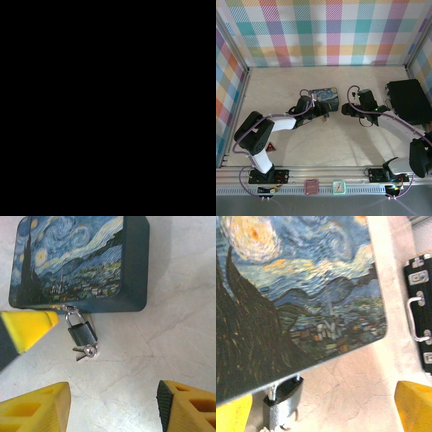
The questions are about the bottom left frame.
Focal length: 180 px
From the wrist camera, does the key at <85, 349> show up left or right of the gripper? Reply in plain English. I'm going with left.
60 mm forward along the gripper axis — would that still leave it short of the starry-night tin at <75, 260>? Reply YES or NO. YES
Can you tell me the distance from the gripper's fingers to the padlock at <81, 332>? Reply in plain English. 140 mm.
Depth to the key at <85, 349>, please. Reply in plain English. That's 248 mm.
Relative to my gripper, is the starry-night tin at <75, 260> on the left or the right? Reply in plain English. Pretty sure it's left.
